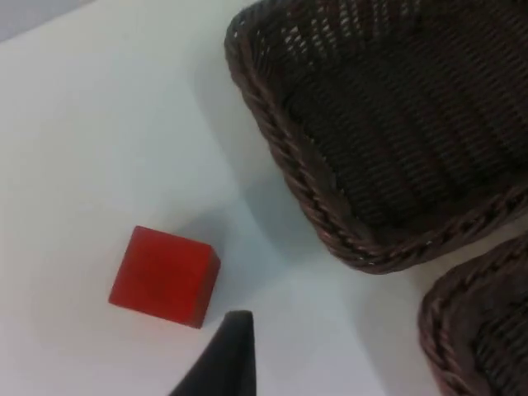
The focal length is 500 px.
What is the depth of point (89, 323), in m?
0.339
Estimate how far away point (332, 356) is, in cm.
32.7
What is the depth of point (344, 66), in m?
0.374
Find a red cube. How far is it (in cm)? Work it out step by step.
Position in the image: (166, 280)
Opposite edges: (155, 315), (177, 236)
Size in the image = sqrt((177 - 155)^2 + (315 - 236)^2) = 82 px
Actual size: about 4.7 cm
Depth = focal length * actual size / size in the image = 500 * 4.7 / 82 = 28.7 cm
